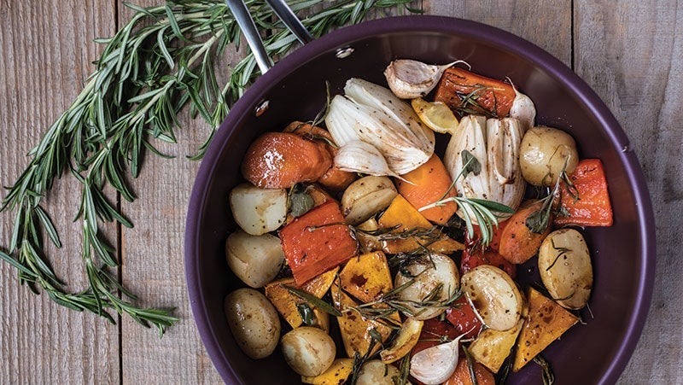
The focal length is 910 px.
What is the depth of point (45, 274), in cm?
56.6
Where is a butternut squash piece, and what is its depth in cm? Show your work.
Pixel: (413, 224)
Edge pixels: (382, 214), (462, 249)
Span in the image = sqrt((462 - 382)**2 + (249 - 214)**2) = 87 px
Actual span ~ 5.1 cm
Depth = focal length * actual span / span in the image = 910 * 5.1 / 87 = 53.3 cm
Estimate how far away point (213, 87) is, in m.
0.547
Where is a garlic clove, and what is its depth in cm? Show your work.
Pixel: (413, 77)
Edge pixels: (387, 80), (463, 61)
Span in the image = sqrt((463 - 387)**2 + (80 - 61)**2) = 78 px
Actual span ~ 4.5 cm
Depth = focal length * actual span / span in the image = 910 * 4.5 / 78 = 52.5 cm
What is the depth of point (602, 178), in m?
0.524
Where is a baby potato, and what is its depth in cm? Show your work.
Pixel: (566, 268)
Edge pixels: (558, 230), (574, 308)
Span in the image = sqrt((574 - 558)**2 + (308 - 230)**2) = 80 px
Actual span ~ 4.6 cm
Depth = focal length * actual span / span in the image = 910 * 4.6 / 80 = 52.3 cm
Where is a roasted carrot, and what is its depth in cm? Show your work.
Pixel: (284, 160)
Edge pixels: (242, 163), (331, 157)
Span in the image = sqrt((331 - 242)**2 + (163 - 157)**2) = 89 px
Actual span ~ 5.2 cm
Depth = focal length * actual span / span in the image = 910 * 5.2 / 89 = 53.2 cm
